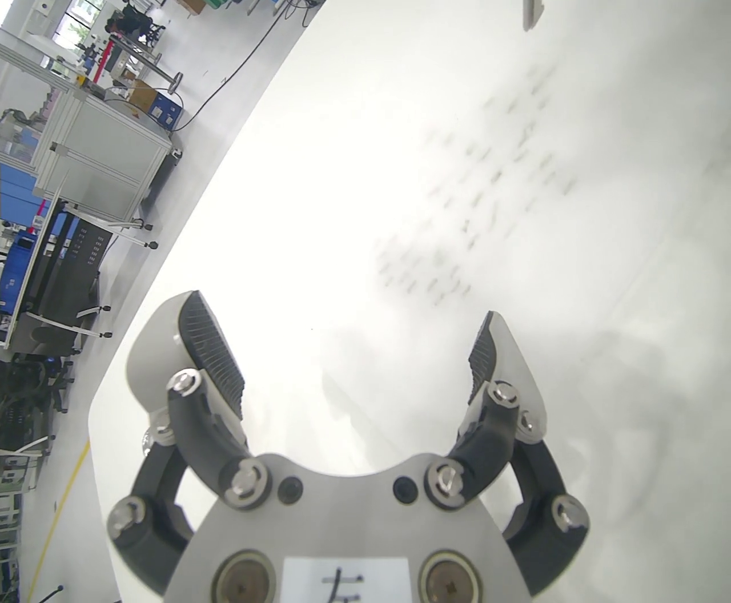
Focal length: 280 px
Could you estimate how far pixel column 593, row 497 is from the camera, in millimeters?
~103 millimeters
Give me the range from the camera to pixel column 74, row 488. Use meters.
~2.398 meters
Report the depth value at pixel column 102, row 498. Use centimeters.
~32.7 centimeters
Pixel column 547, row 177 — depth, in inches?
~5.3 inches
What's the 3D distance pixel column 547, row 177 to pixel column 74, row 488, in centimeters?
~409.1 centimeters
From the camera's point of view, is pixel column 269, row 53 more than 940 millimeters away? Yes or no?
yes
